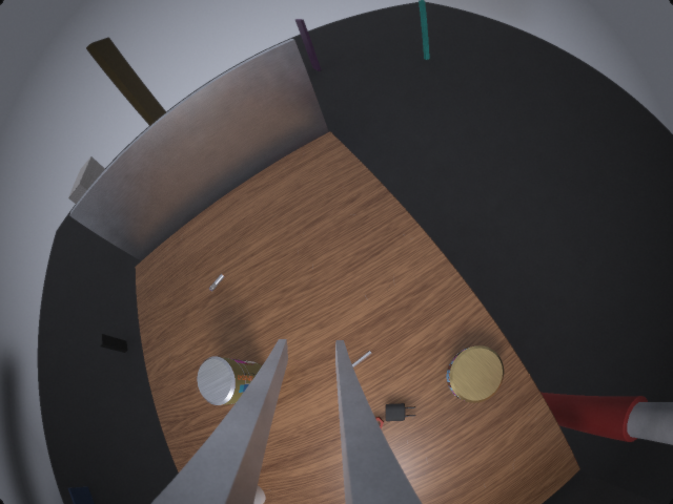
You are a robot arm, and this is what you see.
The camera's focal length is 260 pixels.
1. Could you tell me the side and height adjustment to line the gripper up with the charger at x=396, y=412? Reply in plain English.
The sideways and vertical offset from the gripper's axis to the charger at x=396, y=412 is 10.6 centimetres to the right and 20.5 centimetres down.
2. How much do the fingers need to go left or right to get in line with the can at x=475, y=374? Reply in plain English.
The horizontal offset in the image from the tool tip to the can at x=475, y=374 is 21.4 centimetres to the right.
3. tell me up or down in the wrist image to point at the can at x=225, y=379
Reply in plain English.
As shown by the wrist cam, the gripper reaches the can at x=225, y=379 in aim by moving down.
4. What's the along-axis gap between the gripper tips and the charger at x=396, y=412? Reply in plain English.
The remaining forward travel before the fingers are even with the charger at x=396, y=412 is 18.2 centimetres.
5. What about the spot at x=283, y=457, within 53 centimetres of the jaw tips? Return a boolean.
true
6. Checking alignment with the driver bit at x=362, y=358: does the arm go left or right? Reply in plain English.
To center on the driver bit at x=362, y=358, the arm must translate right.
